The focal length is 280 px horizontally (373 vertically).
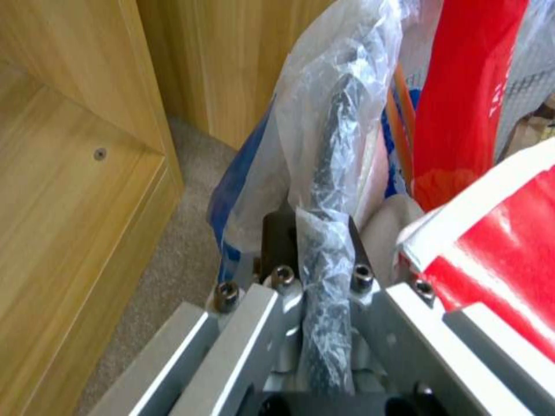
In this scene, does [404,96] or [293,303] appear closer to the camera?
[293,303]

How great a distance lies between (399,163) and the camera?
0.515 feet

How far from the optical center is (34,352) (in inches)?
10.47

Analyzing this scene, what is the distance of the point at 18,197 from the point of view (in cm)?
31.4

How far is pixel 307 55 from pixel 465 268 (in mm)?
95

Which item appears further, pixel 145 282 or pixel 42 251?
pixel 145 282

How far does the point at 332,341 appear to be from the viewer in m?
0.090

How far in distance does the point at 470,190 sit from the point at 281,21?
239mm

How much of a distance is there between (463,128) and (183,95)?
0.403m

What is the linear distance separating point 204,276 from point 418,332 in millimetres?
368

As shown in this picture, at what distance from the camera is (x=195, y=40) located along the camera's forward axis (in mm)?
357

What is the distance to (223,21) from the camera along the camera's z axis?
0.321 metres

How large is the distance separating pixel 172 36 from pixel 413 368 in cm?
39.7

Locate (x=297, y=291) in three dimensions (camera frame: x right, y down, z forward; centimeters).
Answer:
(0.7, 2.1, 9.7)

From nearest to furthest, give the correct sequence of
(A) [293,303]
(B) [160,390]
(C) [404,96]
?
(B) [160,390] < (A) [293,303] < (C) [404,96]

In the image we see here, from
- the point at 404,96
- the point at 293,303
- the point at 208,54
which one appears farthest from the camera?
the point at 208,54

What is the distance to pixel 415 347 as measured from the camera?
75mm

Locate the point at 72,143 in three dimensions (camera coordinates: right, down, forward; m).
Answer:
(-0.253, -0.062, 0.346)

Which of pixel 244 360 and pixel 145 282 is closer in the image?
pixel 244 360

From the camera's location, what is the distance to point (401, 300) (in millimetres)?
83

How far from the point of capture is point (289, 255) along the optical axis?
109 millimetres

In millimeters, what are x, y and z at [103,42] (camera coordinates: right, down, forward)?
(-161, -117, 259)

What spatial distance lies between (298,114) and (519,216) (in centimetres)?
9.9
